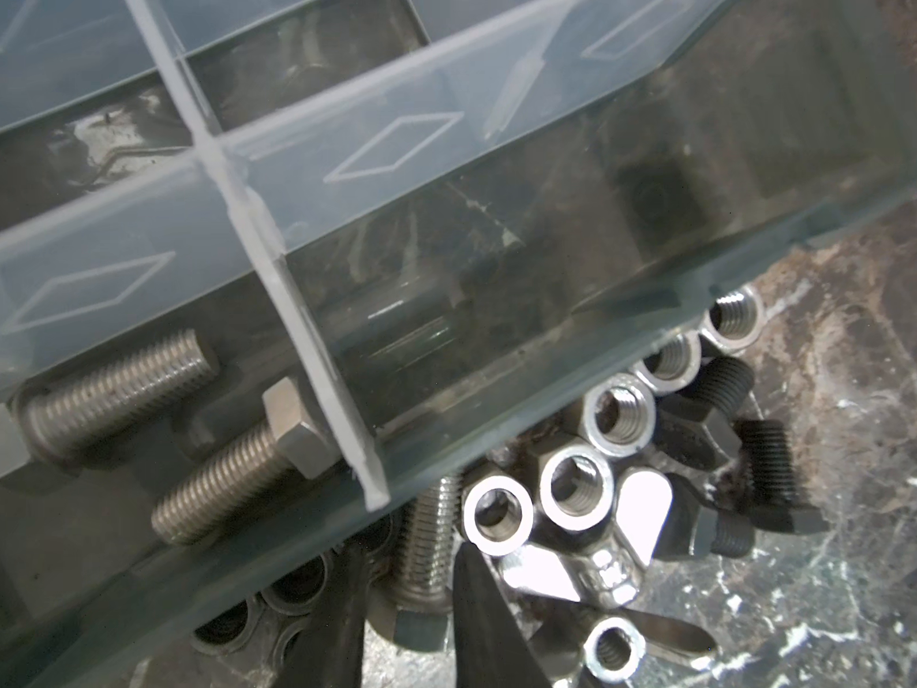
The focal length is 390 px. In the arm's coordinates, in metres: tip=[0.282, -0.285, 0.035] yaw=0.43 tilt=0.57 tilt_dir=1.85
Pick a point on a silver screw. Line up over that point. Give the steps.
Silver screw: at (426, 527)
Going straight down, the gripper lands at: (402, 547)
Error right in the picture ≈ 0.006 m
Error up in the picture ≈ 0.006 m
Picture right, in the arm's axes = (cos(yaw), sin(yaw)) = (cos(0.43), sin(0.43)) = (0.909, 0.417)
Picture up, in the arm's axes = (-sin(yaw), cos(yaw)) = (-0.417, 0.909)
Move = error right × picture right + error up × picture up = 0.006 × (0.909, 0.417) + 0.006 × (-0.417, 0.909) = (0.003, 0.008) m
New position = tip + move = (0.282, -0.285) + (0.003, 0.008) = (0.285, -0.277) m
Distance to move = √(0.003² + 0.008²) = 0.009 m
Lined up before the move (within 0.02 m)? 0.009 < 0.02, so yes
